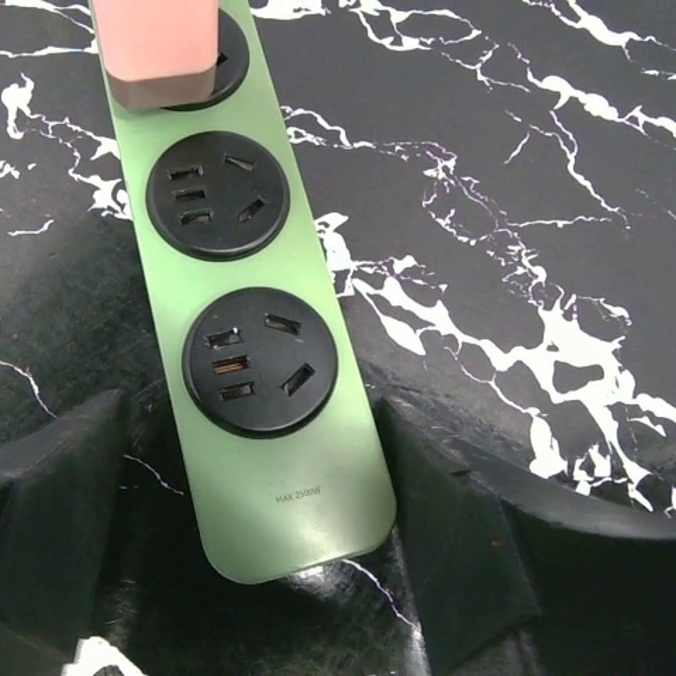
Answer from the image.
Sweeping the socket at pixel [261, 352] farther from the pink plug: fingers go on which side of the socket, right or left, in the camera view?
left
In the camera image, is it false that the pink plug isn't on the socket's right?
no
